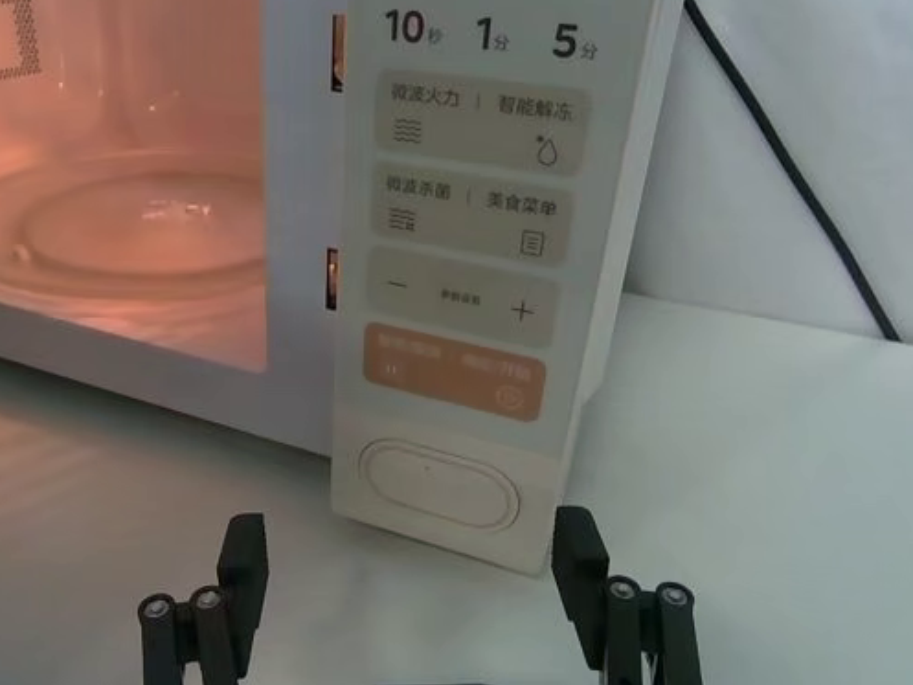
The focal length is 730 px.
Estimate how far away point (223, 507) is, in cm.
29.2
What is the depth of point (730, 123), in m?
0.43
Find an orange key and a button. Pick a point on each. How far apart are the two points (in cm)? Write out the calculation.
Orange key: at (456, 375), depth ≈ 22.8 cm
Button: at (436, 487), depth ≈ 25.0 cm
Gap across the image ≈ 4.2 cm
Depth gap = 25.0 − 22.8 = 2.2 cm
Distance = √(gap across the image² + depth gap²) = √(4.2² + 2.2²) = 4.7 cm
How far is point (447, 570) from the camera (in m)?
0.27
